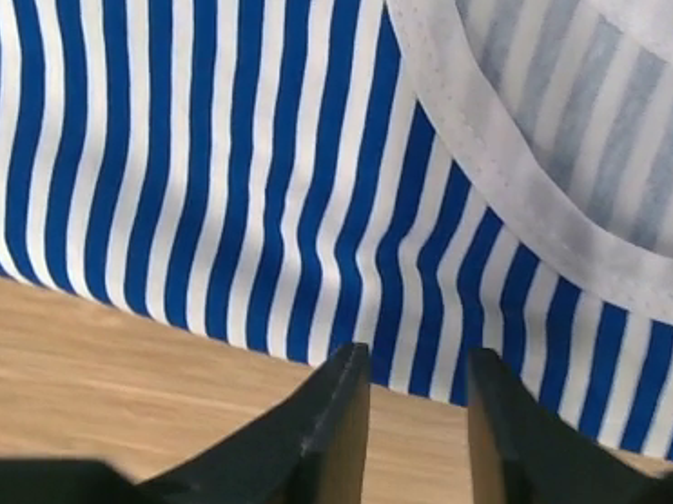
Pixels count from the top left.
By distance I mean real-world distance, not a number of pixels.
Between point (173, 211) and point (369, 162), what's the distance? 51 millimeters
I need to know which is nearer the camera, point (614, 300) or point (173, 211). Point (614, 300)
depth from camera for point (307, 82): 150 millimeters
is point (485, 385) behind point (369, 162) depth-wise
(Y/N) N
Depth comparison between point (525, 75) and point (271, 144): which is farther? Point (271, 144)
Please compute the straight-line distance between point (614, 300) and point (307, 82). 79 millimeters
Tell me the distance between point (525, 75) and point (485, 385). 61 millimeters
